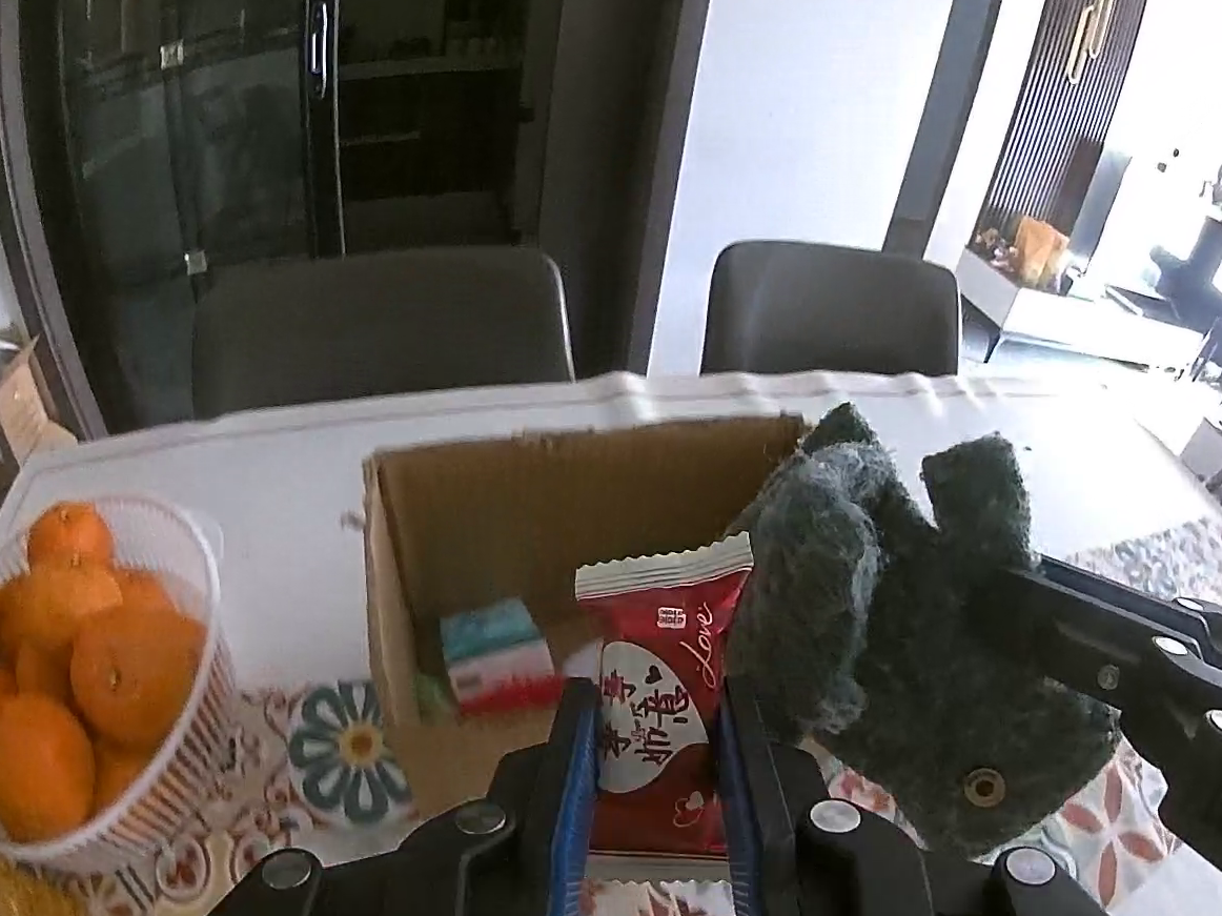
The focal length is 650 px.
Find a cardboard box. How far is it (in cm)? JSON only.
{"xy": [479, 523], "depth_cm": 32.6}
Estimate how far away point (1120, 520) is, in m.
0.601
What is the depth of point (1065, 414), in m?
0.745
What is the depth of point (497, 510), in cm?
32.3
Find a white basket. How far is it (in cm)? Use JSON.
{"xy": [157, 536], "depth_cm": 33.8}
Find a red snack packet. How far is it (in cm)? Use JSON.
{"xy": [665, 608], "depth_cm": 11.4}
